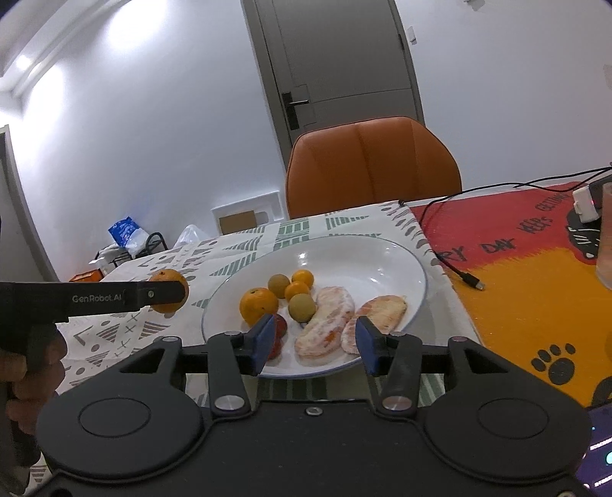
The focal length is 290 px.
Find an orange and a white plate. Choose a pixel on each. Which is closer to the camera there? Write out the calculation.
Orange: pixel (258, 302), depth ~ 26.1 cm
White plate: pixel (373, 268), depth ~ 29.3 cm
Depths: 26.1 < 29.3
Closer: orange
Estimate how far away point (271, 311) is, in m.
0.263
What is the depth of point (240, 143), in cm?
161.3
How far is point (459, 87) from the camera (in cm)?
96.7
